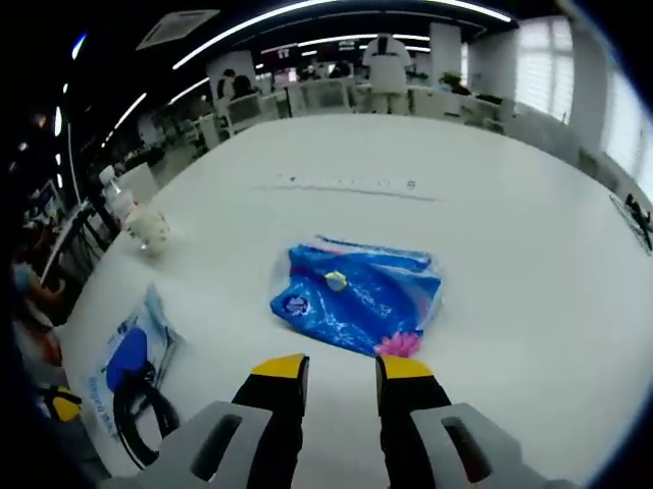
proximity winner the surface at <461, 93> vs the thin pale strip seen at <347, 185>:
thin pale strip seen at <347, 185>
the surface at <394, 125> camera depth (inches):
22.3
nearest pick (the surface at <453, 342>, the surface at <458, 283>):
surface at <453, 342>
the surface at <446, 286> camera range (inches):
7.3
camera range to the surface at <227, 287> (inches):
8.4
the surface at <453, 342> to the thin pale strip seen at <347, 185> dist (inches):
10.4
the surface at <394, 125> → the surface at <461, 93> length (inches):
116.8
